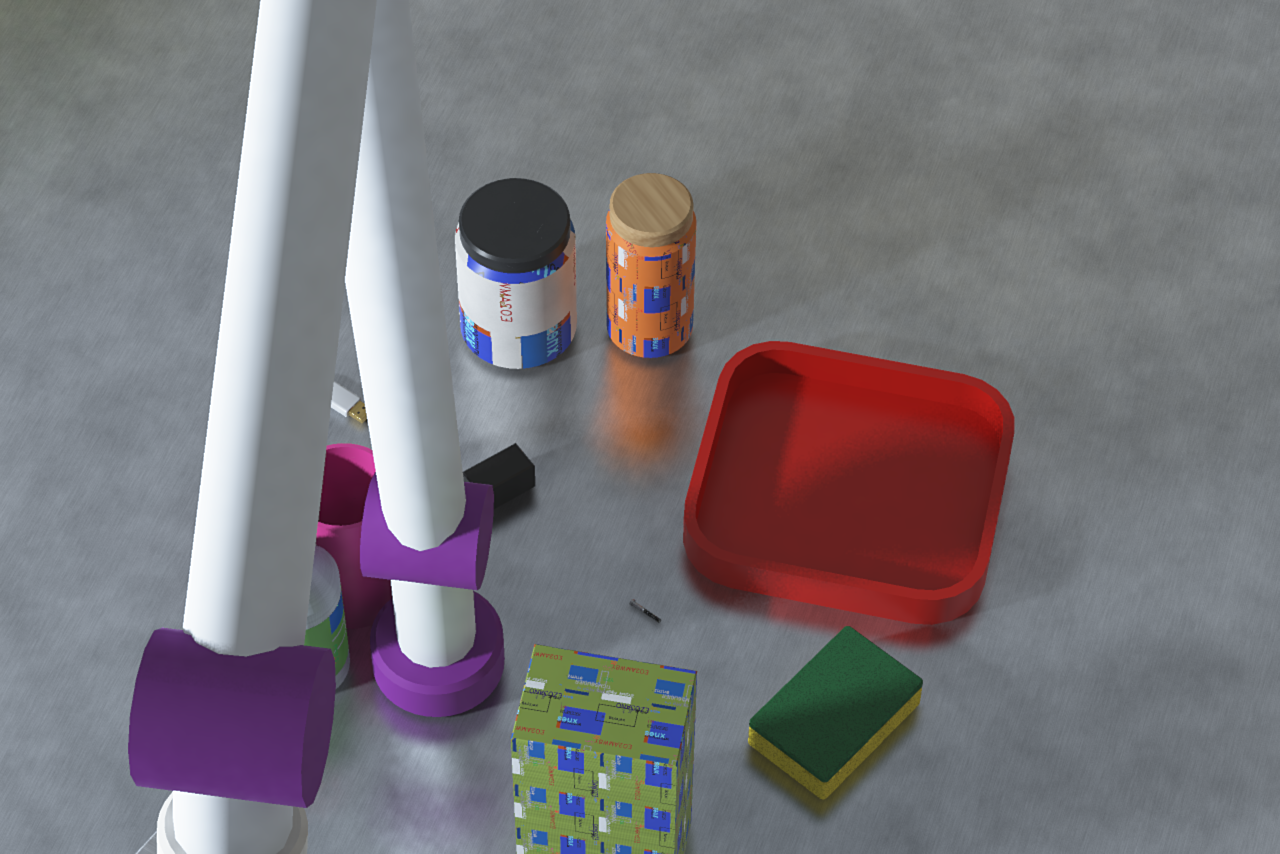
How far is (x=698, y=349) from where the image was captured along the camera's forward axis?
218.0 centimetres

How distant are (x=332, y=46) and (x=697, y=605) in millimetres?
793

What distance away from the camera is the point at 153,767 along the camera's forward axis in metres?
1.251

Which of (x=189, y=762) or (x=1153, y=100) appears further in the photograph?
(x=1153, y=100)

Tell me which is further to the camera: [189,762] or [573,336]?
[573,336]

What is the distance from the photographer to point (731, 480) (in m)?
2.109

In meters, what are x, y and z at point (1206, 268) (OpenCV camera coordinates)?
(0.404, -0.113, 2.226)

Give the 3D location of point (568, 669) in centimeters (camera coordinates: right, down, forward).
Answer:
(-4.1, 14.1, 181.3)

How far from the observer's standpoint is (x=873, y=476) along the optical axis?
211.2cm

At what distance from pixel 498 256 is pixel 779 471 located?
240 millimetres

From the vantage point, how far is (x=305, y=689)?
124.3 cm

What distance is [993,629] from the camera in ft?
6.702

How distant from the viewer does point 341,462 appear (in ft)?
6.562

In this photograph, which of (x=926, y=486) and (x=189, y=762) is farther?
(x=926, y=486)

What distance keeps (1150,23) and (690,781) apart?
2.590 feet

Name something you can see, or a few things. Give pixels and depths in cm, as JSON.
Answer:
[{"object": "jar", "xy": [516, 273], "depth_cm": 208.3}, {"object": "block", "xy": [504, 474], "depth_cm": 208.3}]

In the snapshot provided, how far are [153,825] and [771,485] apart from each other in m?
0.471

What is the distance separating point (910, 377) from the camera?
2.136 m
